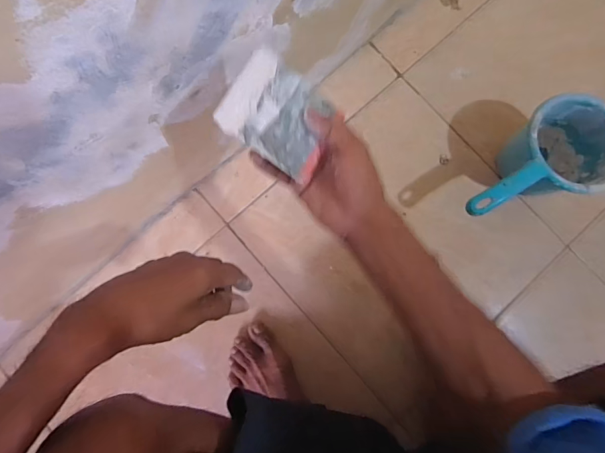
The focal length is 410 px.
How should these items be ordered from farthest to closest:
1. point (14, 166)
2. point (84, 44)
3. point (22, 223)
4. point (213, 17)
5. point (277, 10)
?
1. point (277, 10)
2. point (22, 223)
3. point (213, 17)
4. point (14, 166)
5. point (84, 44)

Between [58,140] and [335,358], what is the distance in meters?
0.50

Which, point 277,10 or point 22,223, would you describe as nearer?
point 22,223

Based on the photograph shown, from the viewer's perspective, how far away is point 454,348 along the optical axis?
0.36 meters

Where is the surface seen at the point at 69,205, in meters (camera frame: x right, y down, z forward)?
(-0.244, -0.023, 0.410)

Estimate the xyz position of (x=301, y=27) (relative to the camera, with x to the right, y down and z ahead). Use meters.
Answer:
(-0.003, -0.236, 0.469)

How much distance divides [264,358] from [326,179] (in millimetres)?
341

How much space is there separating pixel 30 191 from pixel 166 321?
0.18m

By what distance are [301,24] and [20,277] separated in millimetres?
441

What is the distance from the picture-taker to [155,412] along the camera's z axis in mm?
317

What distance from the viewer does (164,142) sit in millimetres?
450

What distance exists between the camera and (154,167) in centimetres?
48.4

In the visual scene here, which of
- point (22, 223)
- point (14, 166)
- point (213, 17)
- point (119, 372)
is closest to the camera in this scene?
point (14, 166)

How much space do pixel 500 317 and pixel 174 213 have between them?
55.6 centimetres

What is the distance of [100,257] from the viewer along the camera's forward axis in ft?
1.94

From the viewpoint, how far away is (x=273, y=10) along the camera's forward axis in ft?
1.32

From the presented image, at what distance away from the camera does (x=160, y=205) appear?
0.60 meters

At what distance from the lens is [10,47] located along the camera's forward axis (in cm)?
21.6

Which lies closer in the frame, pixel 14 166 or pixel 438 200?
pixel 14 166

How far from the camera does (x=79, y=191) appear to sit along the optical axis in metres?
0.40

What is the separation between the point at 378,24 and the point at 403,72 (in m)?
0.09

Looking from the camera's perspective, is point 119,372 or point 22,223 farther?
point 119,372

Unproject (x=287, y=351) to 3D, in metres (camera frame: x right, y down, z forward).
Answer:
(-0.026, 0.196, 0.654)
